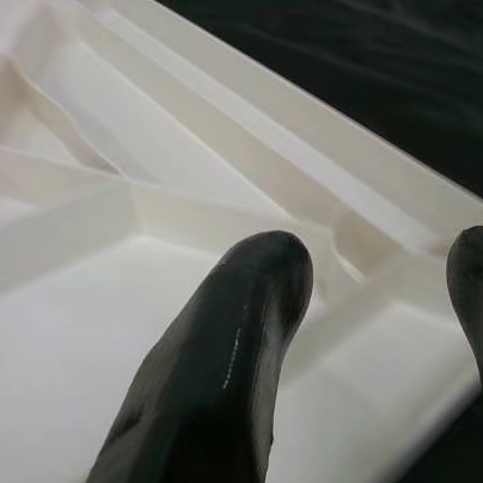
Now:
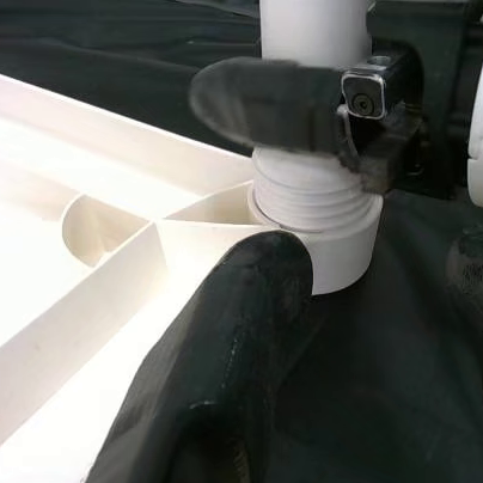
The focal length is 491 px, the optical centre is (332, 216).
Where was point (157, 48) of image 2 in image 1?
[335, 46]
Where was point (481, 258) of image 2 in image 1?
on the gripper
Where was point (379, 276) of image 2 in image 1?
out of view
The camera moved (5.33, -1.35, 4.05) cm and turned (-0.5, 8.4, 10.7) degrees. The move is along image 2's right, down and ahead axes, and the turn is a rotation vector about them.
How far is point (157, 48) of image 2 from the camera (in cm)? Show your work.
Match in image 1: (335, 46)
Lens distortion: small
With the camera's turn undone = (335, 46) rotated by (0.5, -8.4, -10.7) degrees = (230, 48)
Shift in x = 230 - 157 = 73 px
Pixels from centre = 230 - 332 = -102 px
Depth = (focal length × move right - pixels from centre × move ahead) / shift = (491 × 5.33 - (-102) × 4.05) / 73 = (2617.03 - (-413.1)) / 73 = 3030.13 / 73 = 41.5 cm
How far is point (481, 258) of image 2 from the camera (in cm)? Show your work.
Match in image 1: it moves with the camera, so can't triangulate
Depth by eye ≈ 8.5 cm
